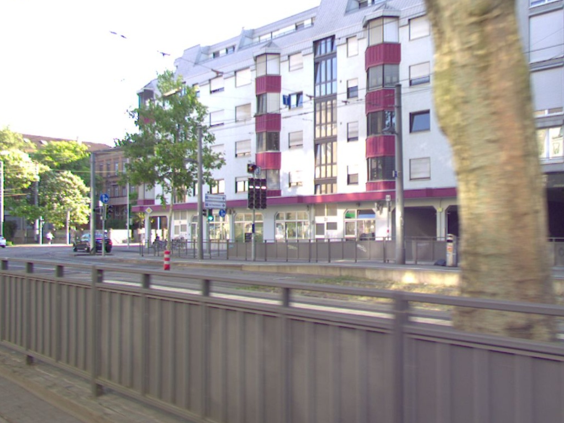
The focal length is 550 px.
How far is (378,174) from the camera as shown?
33336 mm

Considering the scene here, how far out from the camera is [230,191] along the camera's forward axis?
45.0 meters

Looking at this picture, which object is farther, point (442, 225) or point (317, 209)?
point (317, 209)

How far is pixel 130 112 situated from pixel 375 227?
15.5 m

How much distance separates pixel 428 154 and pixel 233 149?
59.8 ft

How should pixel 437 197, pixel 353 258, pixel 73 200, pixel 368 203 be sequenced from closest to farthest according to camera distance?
pixel 353 258 < pixel 437 197 < pixel 368 203 < pixel 73 200

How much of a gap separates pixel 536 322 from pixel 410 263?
34.9ft

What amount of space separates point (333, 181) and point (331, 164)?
3.94ft

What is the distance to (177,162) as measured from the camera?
29007 millimetres

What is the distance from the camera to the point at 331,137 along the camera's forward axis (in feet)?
122

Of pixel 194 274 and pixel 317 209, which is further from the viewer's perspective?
pixel 317 209

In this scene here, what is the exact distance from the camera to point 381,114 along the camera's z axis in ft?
109

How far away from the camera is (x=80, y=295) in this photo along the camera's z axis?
11.7m

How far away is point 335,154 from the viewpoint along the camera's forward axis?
3981 centimetres

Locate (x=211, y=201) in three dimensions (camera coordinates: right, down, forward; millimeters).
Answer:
(-5038, -664, 40891)

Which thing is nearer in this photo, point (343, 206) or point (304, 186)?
point (343, 206)

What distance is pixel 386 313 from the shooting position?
10593mm

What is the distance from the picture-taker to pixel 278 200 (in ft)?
133

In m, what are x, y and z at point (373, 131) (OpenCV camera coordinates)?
(5.99, -5.10, 35.45)

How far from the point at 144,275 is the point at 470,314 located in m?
14.5

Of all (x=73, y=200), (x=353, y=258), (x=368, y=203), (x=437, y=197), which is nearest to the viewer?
(x=353, y=258)

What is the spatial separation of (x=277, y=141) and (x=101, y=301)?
34.0 m

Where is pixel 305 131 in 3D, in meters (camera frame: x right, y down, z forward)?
(1.72, -5.48, 38.97)
